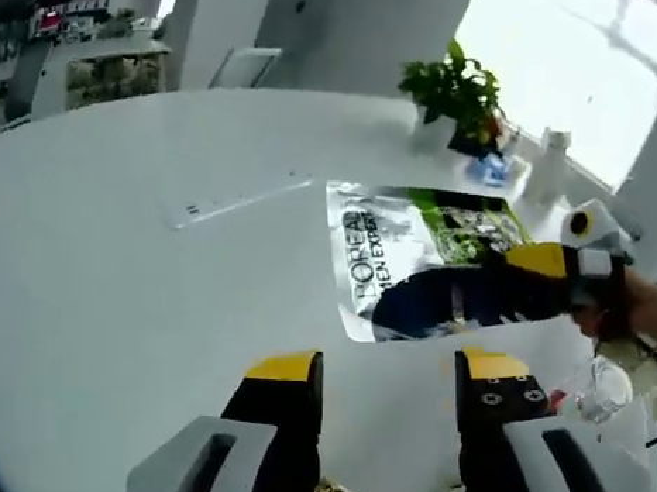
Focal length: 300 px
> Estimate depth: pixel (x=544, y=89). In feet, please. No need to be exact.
about 5 feet
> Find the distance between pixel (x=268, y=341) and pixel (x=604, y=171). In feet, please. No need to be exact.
about 8 feet
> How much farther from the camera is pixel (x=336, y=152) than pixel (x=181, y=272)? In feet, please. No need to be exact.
about 1 foot
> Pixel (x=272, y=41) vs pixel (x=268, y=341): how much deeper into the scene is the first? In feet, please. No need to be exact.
about 8 feet
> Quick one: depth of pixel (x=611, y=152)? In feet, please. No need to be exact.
about 5 feet
